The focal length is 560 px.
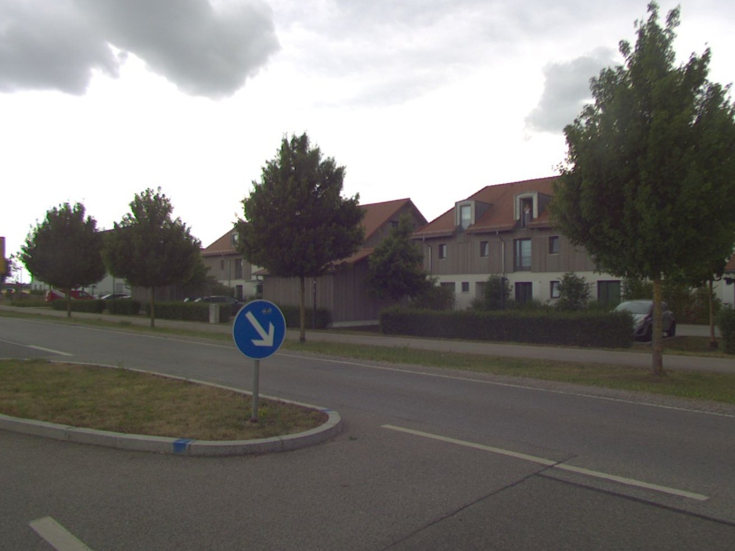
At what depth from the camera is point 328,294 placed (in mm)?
28899

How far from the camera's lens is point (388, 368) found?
12075 millimetres

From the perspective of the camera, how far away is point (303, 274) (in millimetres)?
18957

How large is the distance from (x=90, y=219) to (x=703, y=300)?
36845mm

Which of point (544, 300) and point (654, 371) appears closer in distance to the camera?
point (654, 371)

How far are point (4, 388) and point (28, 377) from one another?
39.1 inches

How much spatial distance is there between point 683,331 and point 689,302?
3.08 m

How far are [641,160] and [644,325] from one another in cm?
1169

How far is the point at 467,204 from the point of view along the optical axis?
41175 millimetres

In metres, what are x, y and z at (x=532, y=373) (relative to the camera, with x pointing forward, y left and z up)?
(12.55, -3.74, -2.15)

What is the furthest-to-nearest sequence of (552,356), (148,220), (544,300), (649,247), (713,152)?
(544,300) → (148,220) → (552,356) → (649,247) → (713,152)

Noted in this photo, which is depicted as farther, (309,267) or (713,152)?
(309,267)

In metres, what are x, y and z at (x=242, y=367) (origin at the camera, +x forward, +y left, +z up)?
(11.12, 2.46, -1.76)

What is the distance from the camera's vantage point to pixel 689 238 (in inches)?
401

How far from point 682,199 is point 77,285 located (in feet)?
117

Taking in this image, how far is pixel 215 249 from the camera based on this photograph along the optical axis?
6722 cm

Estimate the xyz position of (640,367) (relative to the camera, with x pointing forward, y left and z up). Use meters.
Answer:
(13.58, -6.72, -2.21)

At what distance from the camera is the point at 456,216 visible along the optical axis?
41736 mm

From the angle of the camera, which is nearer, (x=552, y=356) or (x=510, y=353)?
(x=552, y=356)

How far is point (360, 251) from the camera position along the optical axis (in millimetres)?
20325

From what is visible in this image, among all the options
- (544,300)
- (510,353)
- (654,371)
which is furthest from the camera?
(544,300)

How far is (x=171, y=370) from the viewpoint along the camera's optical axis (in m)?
10.8

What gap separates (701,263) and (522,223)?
27.4m
